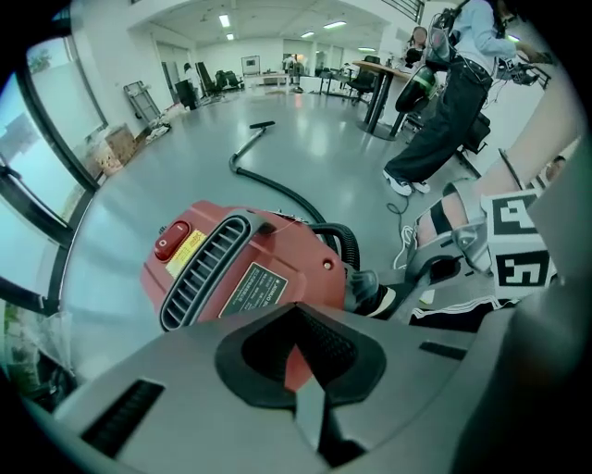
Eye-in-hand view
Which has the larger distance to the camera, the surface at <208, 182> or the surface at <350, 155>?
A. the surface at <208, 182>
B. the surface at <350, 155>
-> B.
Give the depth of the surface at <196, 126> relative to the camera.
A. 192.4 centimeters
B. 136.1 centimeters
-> B.
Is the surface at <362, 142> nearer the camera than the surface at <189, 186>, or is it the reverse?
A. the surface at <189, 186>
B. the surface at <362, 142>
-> A.
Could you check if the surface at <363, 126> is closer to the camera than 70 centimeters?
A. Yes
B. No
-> B.
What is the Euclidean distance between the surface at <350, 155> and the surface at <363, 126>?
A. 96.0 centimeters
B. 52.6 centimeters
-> A.
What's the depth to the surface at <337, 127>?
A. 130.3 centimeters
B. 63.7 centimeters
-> A.
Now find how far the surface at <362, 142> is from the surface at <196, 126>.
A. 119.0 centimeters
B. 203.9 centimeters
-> B.
